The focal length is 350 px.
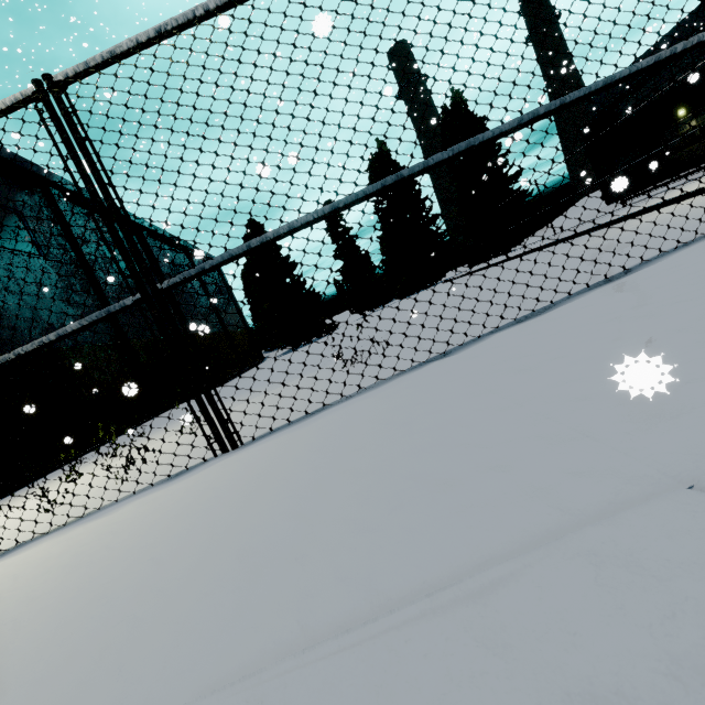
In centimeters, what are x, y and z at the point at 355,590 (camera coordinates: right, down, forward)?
(1, 56, 82)

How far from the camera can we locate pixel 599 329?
1798 millimetres

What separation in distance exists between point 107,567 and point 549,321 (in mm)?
2850

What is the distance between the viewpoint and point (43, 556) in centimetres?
230

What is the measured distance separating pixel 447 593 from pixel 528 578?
0.49 ft

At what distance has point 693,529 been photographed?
59cm

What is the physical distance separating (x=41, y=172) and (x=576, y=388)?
28.4m

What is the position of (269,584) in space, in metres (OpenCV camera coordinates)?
(-0.24, 0.66, 1.00)

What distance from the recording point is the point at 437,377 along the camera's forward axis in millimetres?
2273

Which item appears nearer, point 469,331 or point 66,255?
point 469,331

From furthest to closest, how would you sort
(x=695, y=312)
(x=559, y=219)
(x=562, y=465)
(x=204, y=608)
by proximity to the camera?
(x=559, y=219)
(x=695, y=312)
(x=204, y=608)
(x=562, y=465)

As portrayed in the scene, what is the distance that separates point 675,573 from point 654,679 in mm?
164

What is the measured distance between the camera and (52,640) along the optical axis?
1.22 m

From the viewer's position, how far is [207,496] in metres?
1.97

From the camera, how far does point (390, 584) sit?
0.80m

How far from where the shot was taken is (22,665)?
1147mm

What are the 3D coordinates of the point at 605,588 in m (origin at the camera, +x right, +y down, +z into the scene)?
(0.40, 0.37, 0.56)

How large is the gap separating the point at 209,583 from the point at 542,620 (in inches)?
39.8

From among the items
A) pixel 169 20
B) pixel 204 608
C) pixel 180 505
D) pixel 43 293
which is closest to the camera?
pixel 204 608

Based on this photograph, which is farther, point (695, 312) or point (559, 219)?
point (559, 219)

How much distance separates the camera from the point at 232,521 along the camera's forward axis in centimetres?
148

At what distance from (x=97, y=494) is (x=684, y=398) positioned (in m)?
4.55

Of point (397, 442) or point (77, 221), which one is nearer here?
point (397, 442)
